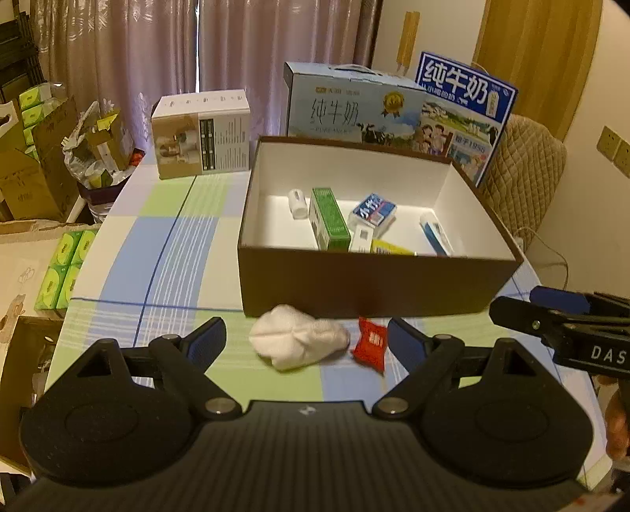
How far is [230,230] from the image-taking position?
0.44m

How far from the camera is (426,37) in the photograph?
695 millimetres

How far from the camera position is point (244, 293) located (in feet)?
1.01

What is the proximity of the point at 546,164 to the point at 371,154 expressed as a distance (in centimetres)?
71.7

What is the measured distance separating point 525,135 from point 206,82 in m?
1.35

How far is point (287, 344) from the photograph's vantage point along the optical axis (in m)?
0.27

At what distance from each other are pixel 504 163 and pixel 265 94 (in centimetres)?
114.3

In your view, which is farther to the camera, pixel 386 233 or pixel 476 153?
pixel 476 153

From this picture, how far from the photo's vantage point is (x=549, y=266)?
806 mm

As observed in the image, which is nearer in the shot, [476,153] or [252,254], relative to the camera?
[252,254]

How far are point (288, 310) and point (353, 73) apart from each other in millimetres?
456

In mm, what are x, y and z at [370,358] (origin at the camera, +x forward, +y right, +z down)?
(301, 69, 118)

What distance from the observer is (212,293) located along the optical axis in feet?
1.18

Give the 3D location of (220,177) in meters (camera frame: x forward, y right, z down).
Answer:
(0.534, -0.166, -0.139)

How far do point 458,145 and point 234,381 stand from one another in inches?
25.14

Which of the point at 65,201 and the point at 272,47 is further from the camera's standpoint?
the point at 272,47

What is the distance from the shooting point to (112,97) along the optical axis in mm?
1140

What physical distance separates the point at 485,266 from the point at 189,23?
1.43 metres

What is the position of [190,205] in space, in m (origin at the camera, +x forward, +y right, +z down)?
(0.472, -0.200, -0.077)

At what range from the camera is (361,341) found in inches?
12.31

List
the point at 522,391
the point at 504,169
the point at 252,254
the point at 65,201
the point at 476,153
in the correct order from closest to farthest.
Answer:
the point at 522,391 < the point at 252,254 < the point at 476,153 < the point at 504,169 < the point at 65,201

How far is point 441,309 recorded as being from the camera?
0.35m

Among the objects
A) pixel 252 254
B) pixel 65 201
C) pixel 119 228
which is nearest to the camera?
pixel 252 254
